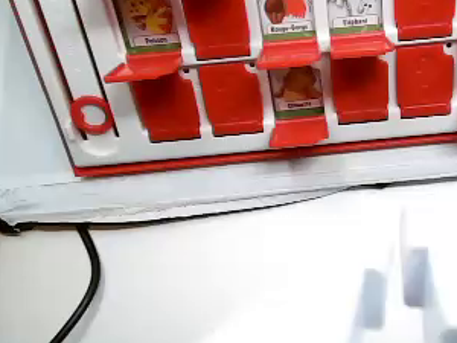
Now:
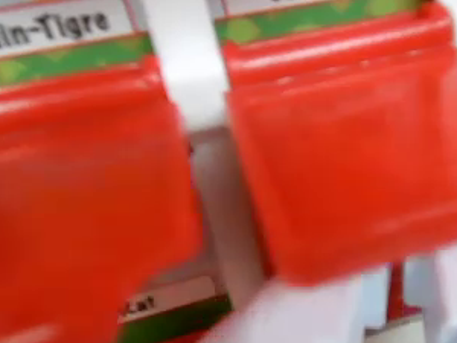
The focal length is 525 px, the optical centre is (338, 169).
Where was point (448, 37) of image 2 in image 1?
out of view
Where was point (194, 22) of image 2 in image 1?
out of view
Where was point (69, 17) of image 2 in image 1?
out of view
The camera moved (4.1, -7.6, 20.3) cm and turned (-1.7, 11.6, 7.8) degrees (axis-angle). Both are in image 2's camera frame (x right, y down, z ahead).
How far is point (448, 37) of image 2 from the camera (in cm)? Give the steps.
In image 1: out of view, so can't triangulate
Depth: about 5.9 cm
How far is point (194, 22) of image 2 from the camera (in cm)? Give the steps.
In image 1: out of view, so can't triangulate
Depth: about 5.3 cm
